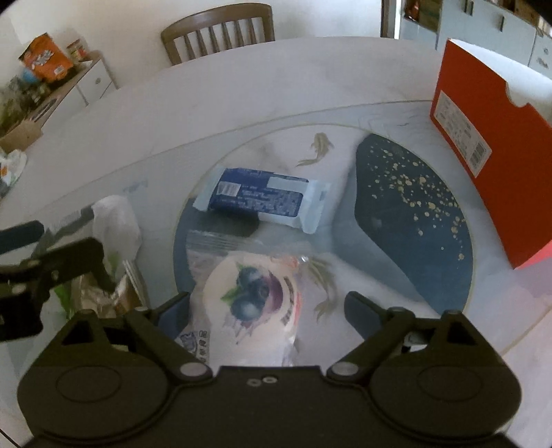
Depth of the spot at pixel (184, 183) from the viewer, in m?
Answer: In this image, the depth of the spot at pixel (184, 183) is roughly 0.23 m.
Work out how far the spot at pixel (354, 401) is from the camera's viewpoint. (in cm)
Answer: From the lens, the spot at pixel (354, 401) is about 5 cm away.
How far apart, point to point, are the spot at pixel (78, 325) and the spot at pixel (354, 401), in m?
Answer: distance from the spot at pixel (78, 325) to the spot at pixel (354, 401) is roughly 0.09 m
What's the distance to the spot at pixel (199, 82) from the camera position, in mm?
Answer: Along the camera's viewing axis, the spot at pixel (199, 82) is 347 mm out.
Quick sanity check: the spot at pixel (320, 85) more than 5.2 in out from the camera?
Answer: yes
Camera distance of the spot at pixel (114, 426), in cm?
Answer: The depth of the spot at pixel (114, 426) is 3 cm.
